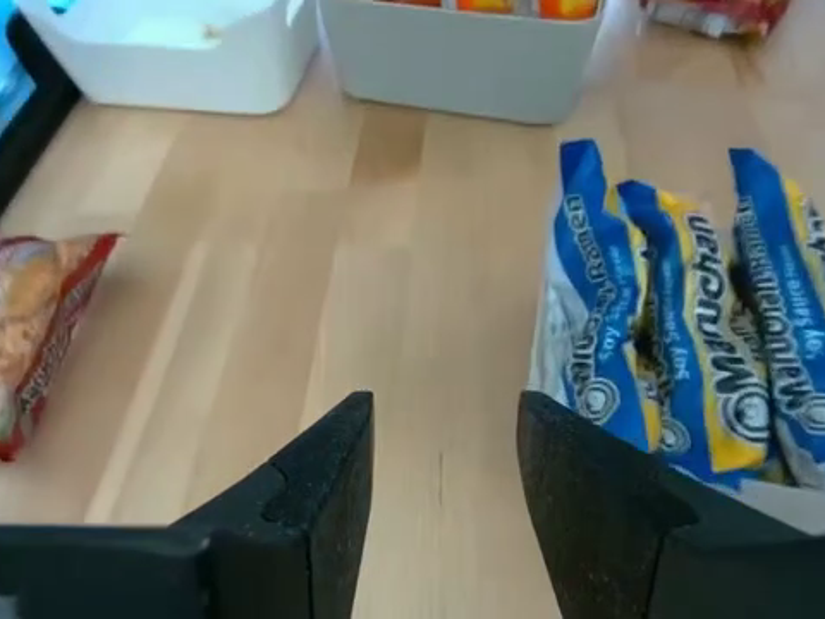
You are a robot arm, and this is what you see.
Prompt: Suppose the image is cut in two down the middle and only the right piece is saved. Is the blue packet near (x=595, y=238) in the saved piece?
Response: yes

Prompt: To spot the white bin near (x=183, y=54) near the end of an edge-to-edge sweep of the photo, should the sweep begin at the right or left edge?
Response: right

